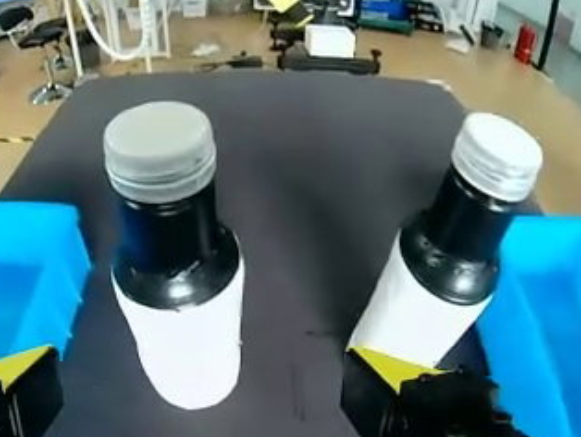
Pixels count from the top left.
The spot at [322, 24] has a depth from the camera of 2317 mm.
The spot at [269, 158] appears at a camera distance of 460 mm.
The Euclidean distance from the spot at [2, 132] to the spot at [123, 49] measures 1193 mm.
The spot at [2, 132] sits 1744 mm from the camera.
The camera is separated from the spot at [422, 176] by 462 mm.
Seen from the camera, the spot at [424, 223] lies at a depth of 189 mm.
